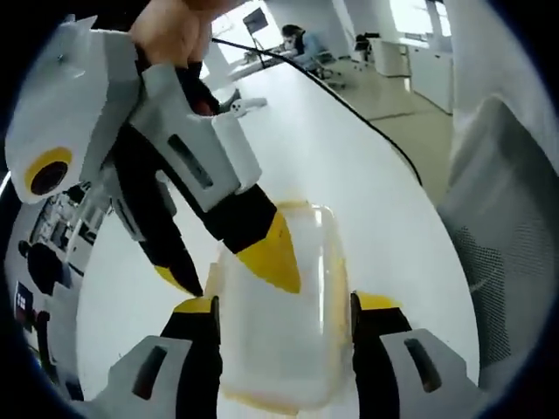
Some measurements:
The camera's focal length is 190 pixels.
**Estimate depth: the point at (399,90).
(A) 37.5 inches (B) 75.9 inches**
(B)

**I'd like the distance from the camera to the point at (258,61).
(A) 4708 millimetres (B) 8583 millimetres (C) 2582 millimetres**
(C)

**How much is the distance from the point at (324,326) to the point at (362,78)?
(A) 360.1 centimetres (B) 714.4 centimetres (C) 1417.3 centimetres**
(A)

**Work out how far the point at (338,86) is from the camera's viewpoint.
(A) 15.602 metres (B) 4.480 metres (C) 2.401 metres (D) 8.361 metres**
(C)

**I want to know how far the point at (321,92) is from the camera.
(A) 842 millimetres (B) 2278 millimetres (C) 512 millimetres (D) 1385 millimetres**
(C)

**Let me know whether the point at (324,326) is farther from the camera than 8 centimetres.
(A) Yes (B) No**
(A)

